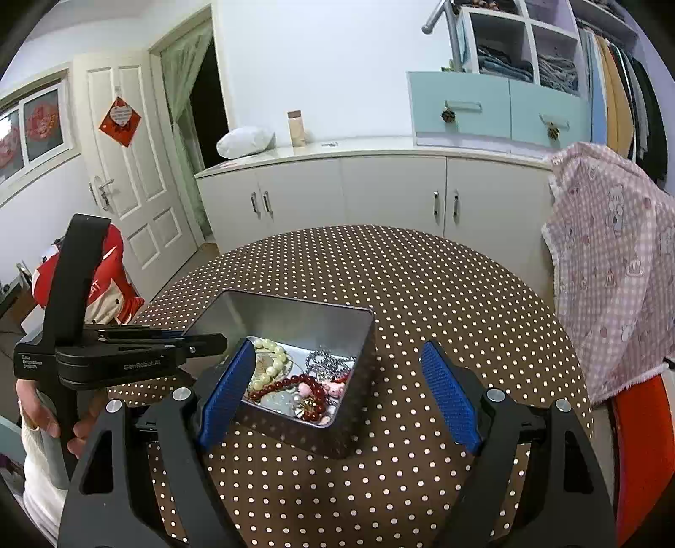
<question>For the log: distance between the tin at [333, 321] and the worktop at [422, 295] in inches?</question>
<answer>5.2 inches</answer>
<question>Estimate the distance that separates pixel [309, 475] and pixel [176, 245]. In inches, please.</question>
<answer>87.1 inches</answer>
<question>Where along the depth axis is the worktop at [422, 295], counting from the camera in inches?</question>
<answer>11.2 inches</answer>
